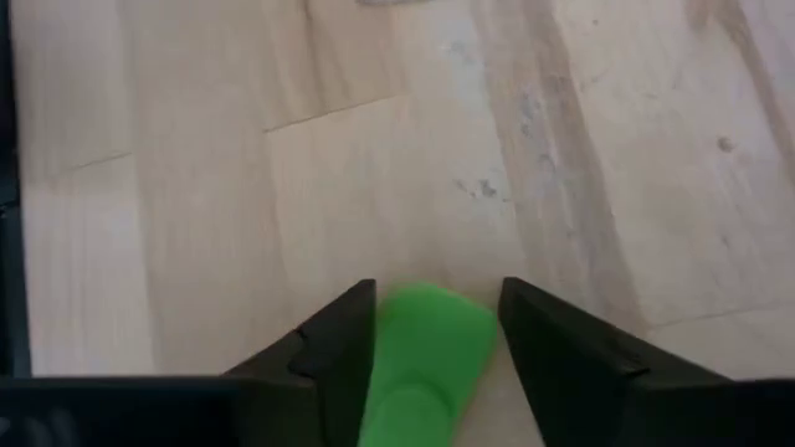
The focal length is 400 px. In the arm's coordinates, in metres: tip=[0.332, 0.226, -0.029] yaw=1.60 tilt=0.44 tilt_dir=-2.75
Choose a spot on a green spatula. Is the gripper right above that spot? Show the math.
Green spatula: at (435, 328)
Going straight down, the gripper lands at: (438, 293)
Gap right in the image ≈ 0.000 m
Gap up in the image ≈ -0.007 m
Image right, in the arm's axes = (cos(yaw), sin(yaw)) = (cos(1.60), sin(1.60)) = (-0.029, 1.000)
Image up, in the arm's axes = (-sin(yaw), cos(yaw)) = (-1.000, -0.029)
Move = gap right × image right + gap up × image up = 0.000 × (-0.029, 1.000) + (-0.007) × (-1.000, -0.029) = (0.007, 0.000) m
Target = tip + move = (0.332, 0.226) + (0.007, 0.000) = (0.339, 0.226) m
Length of the move = √(0.007² + 0.000²) = 0.007 m
Lined up (within 0.02 m)? 0.007 < 0.02, so yes
